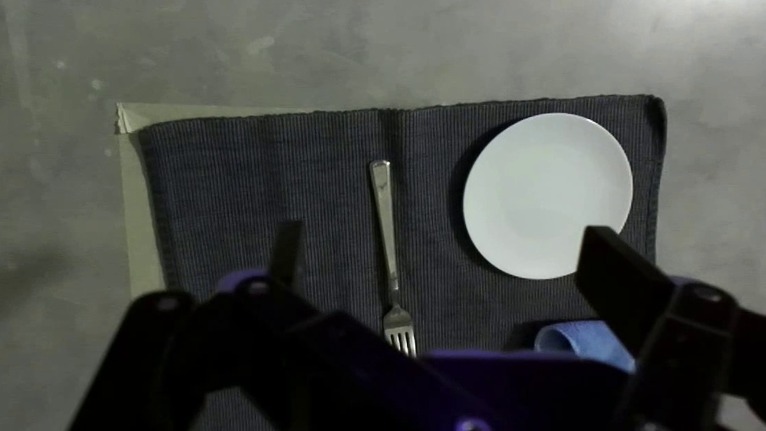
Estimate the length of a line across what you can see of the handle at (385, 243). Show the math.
Real span ≈ 12.1 cm
Edges: (379, 160), (390, 300)
Span in pixels = √((390 − 379)² + (300 − 160)²) = 140 px
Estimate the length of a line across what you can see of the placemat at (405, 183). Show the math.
Real span ≈ 17.8 cm
Edges: (401, 110), (413, 317)
Span in pixels = √((413 − 401)² + (317 − 110)²) = 207 px
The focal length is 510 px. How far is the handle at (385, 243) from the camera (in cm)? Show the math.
Distance = focal length × real span ÷ span in pixels = 510 × 12.1 ÷ 140 = 44.1 cm
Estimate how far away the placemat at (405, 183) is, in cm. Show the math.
Distance = focal length × real span ÷ span in pixels = 510 × 17.8 ÷ 207 = 43.9 cm
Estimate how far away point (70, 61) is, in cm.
38.3
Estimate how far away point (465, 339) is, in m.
0.44
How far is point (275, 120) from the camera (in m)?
0.39
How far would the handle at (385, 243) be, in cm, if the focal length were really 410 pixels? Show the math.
Distance = focal length × real span ÷ span in pixels = 410 × 12.1 ÷ 140 = 35.4 cm
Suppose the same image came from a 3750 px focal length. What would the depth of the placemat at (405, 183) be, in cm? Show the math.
Distance = focal length × real span ÷ span in pixels = 3750 × 17.8 ÷ 207 = 322.5 cm
